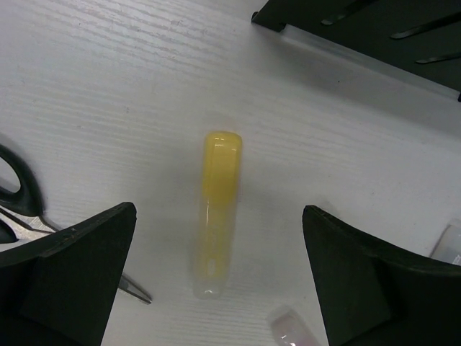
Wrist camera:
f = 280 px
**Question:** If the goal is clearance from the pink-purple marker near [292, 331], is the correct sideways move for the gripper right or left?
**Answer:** left

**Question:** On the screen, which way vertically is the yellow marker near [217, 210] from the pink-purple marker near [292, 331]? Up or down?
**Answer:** up

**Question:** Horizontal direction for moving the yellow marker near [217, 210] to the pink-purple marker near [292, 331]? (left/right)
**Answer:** right

